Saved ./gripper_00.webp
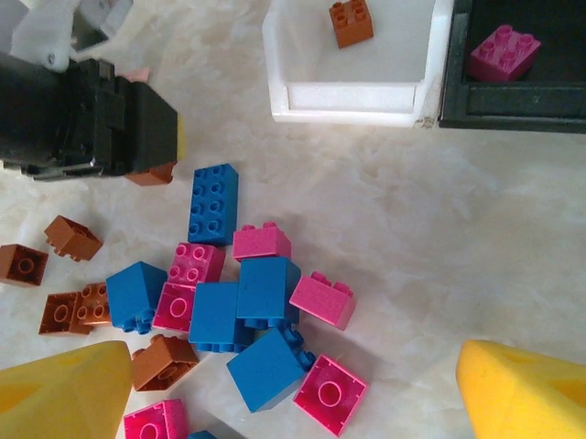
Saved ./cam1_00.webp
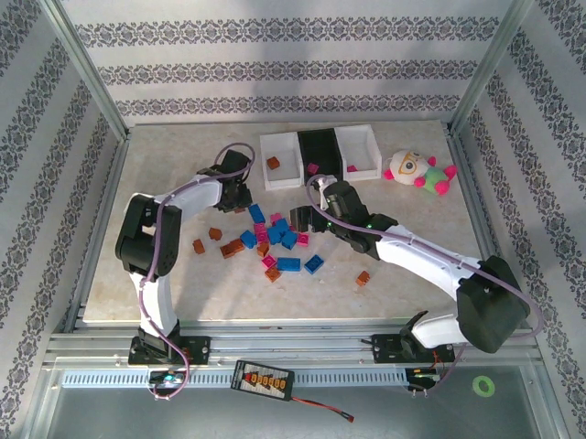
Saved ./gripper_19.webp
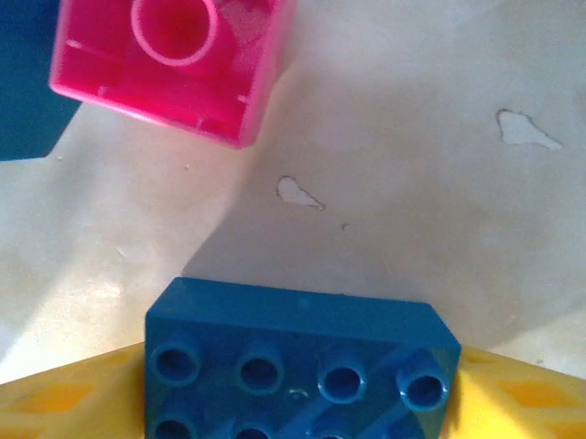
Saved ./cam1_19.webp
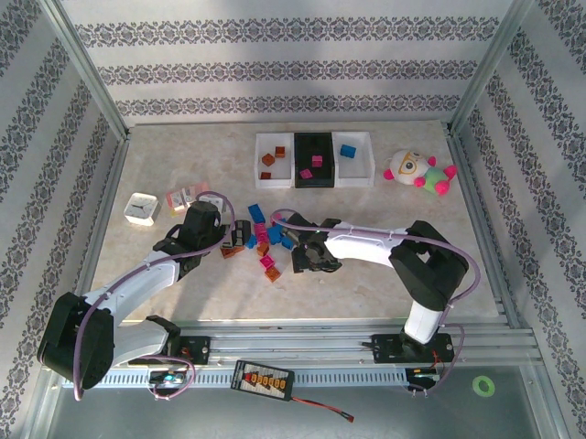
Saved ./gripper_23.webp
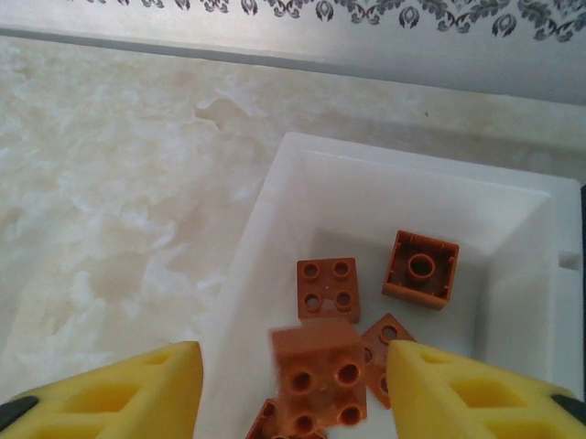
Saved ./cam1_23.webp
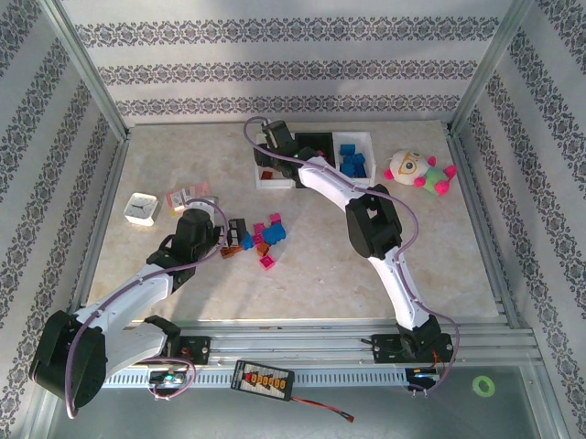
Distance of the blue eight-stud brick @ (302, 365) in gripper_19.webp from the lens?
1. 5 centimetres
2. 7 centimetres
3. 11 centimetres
2
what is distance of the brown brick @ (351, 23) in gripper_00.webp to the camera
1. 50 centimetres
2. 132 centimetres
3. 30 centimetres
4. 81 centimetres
3
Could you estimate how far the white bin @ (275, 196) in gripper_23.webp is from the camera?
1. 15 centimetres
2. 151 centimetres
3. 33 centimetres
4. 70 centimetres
1
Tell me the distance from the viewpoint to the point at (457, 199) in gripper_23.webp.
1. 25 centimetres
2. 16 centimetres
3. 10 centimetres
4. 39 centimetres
2
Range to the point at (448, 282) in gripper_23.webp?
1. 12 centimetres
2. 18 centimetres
2
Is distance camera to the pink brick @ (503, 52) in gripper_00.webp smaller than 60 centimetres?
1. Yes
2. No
1
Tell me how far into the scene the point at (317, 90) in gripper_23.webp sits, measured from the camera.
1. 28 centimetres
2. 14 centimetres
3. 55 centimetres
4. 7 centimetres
1
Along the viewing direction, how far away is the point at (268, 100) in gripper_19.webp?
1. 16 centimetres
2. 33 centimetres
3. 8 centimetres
3
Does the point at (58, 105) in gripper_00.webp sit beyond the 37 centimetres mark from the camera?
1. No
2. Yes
1
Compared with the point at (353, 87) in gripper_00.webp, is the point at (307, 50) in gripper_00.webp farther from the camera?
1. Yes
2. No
1
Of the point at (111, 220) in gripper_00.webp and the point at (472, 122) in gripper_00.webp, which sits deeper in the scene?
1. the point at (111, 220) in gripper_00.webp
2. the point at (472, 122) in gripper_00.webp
1
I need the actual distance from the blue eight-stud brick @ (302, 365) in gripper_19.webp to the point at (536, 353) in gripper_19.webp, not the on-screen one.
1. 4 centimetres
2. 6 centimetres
2
